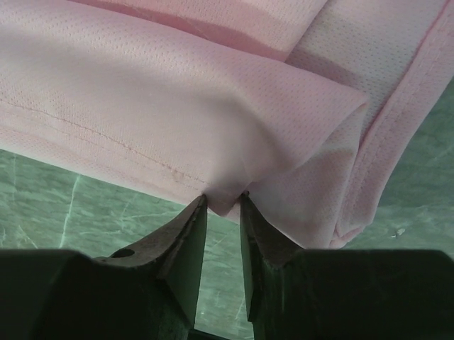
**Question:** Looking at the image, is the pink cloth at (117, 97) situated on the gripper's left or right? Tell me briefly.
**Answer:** My answer: left.

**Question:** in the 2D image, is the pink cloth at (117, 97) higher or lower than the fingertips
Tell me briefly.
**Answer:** The pink cloth at (117, 97) is higher in the 2D image.

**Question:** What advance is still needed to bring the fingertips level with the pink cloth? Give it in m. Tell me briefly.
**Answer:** That'd be 0.009 meters.

